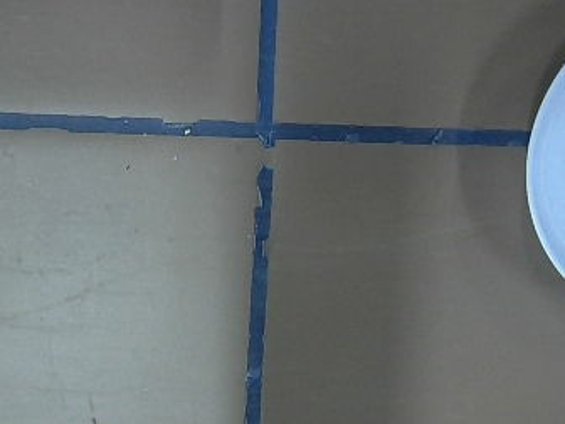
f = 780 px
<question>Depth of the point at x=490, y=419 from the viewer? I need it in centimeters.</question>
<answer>52.1 cm, roughly.</answer>
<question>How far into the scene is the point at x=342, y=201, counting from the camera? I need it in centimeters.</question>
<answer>It's about 49.2 cm away.</answer>
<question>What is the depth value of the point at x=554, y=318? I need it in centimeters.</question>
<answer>Somewhere near 51.6 cm.</answer>
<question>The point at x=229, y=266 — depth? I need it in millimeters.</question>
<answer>I'd say 490 mm.</answer>
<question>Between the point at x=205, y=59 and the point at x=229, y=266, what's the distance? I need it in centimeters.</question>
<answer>12.8 cm or so.</answer>
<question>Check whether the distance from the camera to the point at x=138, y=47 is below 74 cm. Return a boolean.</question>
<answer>True</answer>
